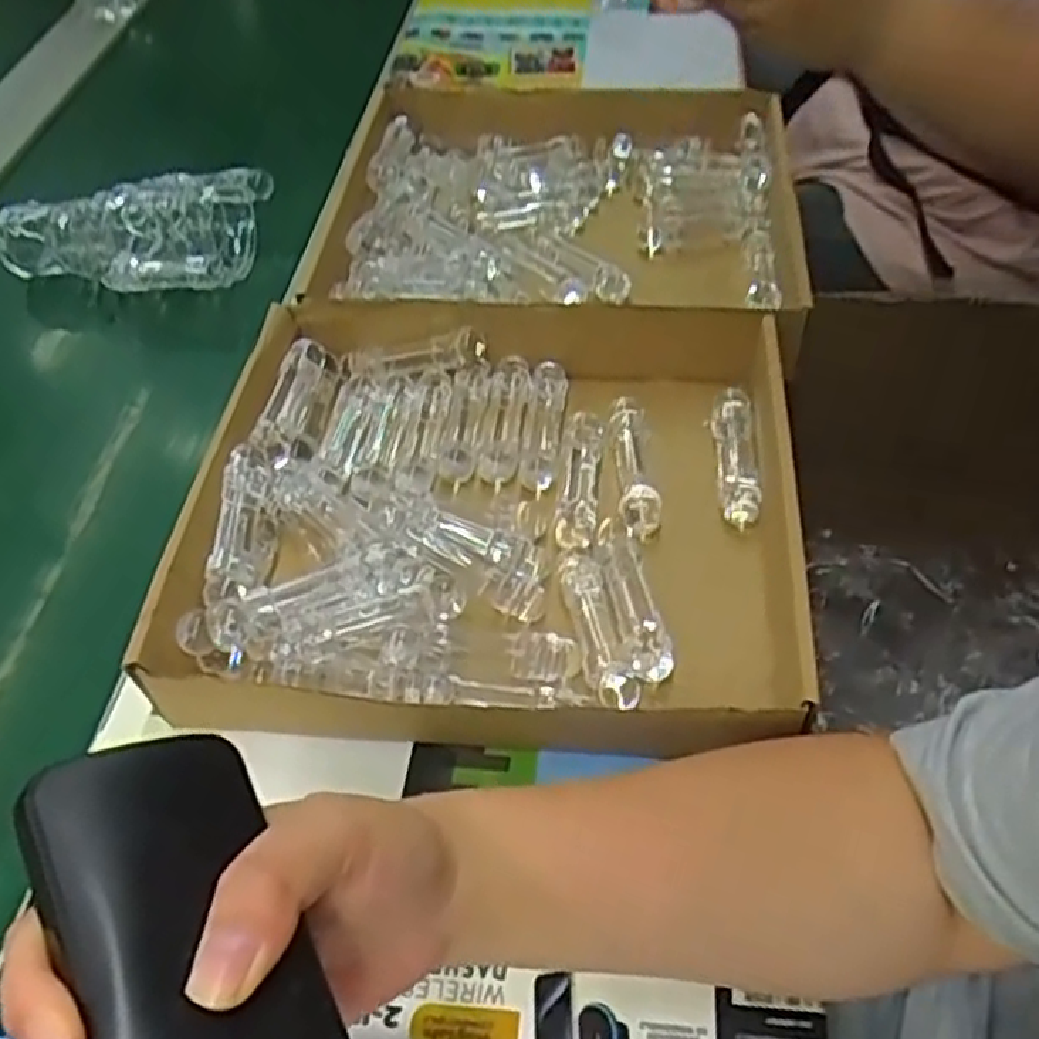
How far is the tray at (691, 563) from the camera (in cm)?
52.2
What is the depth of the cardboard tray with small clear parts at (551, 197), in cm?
70.7
